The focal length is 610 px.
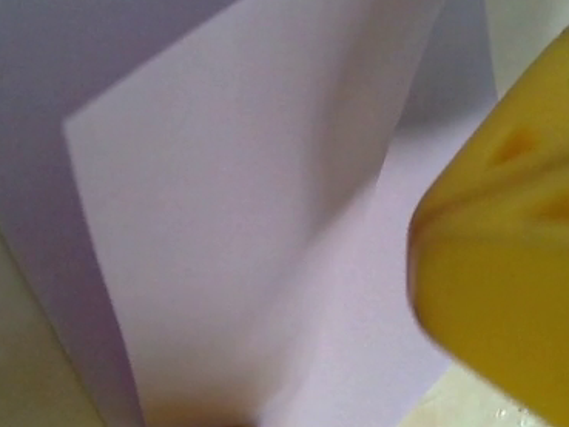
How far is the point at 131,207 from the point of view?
72 mm

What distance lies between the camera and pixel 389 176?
0.106 m

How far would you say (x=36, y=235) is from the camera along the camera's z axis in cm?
6.5

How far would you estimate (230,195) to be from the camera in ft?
0.266

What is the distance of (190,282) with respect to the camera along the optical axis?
8.0 centimetres

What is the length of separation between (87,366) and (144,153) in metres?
0.027

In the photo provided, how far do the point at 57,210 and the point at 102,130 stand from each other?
1.0 cm

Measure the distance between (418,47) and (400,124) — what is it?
0.044 feet

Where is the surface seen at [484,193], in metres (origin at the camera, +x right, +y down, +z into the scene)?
(0.020, -0.002, 0.062)

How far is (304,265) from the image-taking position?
9.4 cm

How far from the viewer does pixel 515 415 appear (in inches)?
6.47

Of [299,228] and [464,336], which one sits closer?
[464,336]

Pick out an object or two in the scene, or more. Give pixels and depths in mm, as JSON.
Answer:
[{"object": "lilac sheet", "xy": [227, 221], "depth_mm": 82}]

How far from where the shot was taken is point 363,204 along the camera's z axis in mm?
102

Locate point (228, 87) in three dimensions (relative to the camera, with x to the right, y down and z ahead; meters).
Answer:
(-0.007, -0.016, 0.078)

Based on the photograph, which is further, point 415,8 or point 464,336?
point 415,8

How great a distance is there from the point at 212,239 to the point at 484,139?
36 millimetres

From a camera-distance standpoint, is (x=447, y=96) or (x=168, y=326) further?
(x=447, y=96)
